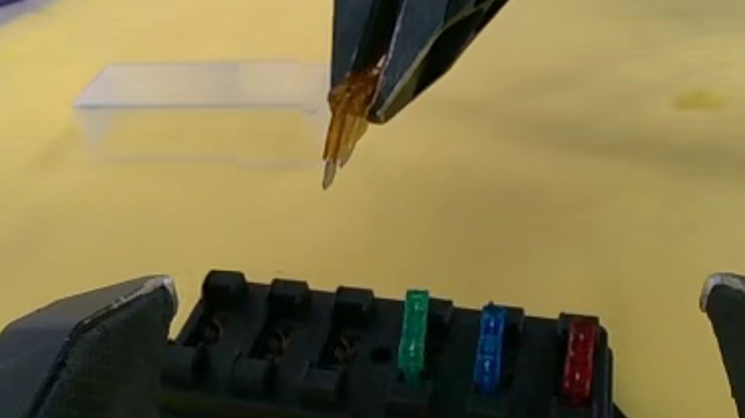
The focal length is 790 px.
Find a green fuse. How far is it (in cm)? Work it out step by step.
Pixel: (411, 359)
Opposite edges: (409, 383), (417, 291)
Span in the image = sqrt((417 - 409)^2 + (383 - 291)^2) = 92 px
Real span: about 1.9 cm
Depth = focal length * real span / span in the image = 790 * 1.9 / 92 = 16.3 cm
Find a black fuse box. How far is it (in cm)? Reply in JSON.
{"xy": [291, 417], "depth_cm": 15.3}
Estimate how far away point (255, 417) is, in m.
0.156
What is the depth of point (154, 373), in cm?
9.5
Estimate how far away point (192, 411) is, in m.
0.159
